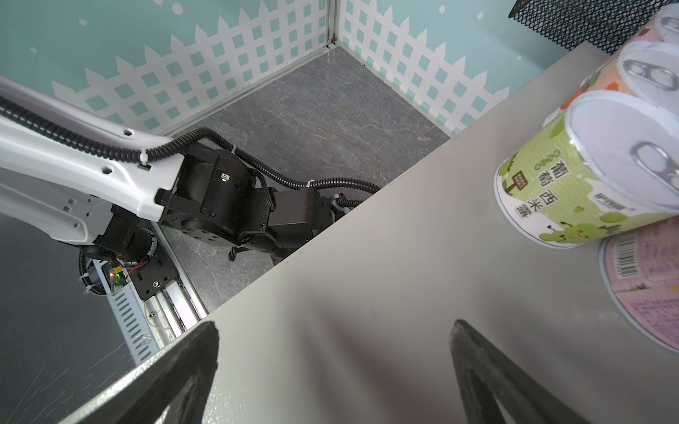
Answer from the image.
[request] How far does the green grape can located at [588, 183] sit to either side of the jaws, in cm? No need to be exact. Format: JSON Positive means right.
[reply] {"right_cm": 13}
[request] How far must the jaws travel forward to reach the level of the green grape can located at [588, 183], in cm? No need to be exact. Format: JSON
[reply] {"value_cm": 5}
